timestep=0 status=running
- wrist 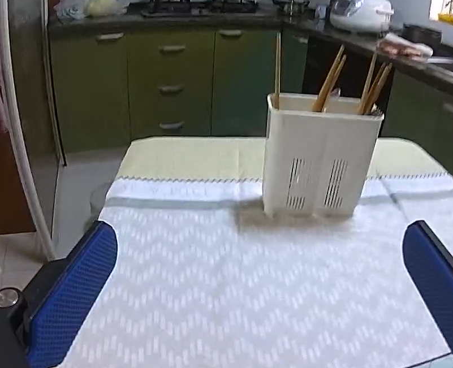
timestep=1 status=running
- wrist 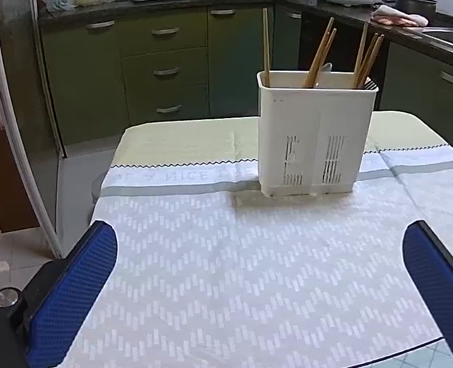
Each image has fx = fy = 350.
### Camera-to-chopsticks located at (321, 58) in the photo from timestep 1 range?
~0.404 meters

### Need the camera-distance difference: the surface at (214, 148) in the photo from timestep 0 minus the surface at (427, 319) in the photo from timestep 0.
~0.320 meters

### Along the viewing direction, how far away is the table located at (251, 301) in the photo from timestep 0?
~0.359 meters

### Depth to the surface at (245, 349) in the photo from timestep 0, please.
~0.309 meters

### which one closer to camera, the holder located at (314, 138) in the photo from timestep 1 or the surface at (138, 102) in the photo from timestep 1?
the holder located at (314, 138) in the photo from timestep 1

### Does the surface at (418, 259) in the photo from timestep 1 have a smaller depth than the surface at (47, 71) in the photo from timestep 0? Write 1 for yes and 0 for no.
1

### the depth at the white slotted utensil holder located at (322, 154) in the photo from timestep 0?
~0.420 meters

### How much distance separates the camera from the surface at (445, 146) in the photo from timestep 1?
~0.560 meters

